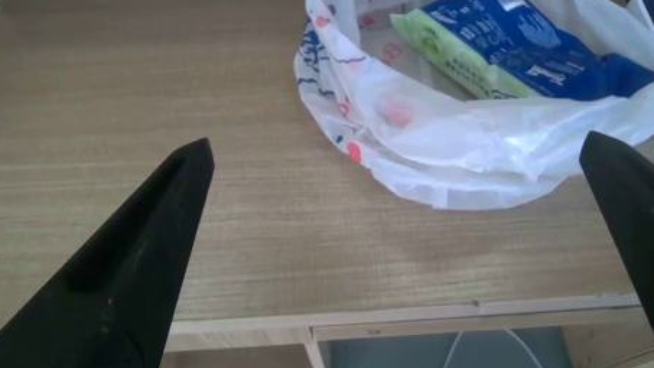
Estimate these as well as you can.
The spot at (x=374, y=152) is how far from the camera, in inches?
13.8 in

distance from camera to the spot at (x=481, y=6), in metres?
0.404 m

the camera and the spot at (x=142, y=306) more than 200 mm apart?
no

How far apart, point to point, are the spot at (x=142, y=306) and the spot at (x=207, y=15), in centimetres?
43.7 cm

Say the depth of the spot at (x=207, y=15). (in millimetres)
474 mm

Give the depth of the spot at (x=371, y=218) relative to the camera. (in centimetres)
35.7 cm

